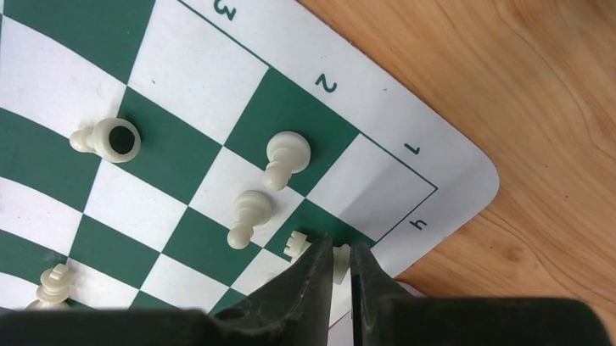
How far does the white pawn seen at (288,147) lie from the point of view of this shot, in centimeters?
The camera is 12.8 cm from the white pawn seen at (288,147).
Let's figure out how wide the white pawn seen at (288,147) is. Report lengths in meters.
Somewhere near 0.014 m.
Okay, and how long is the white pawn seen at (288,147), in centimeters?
Looks like 2.0 cm.
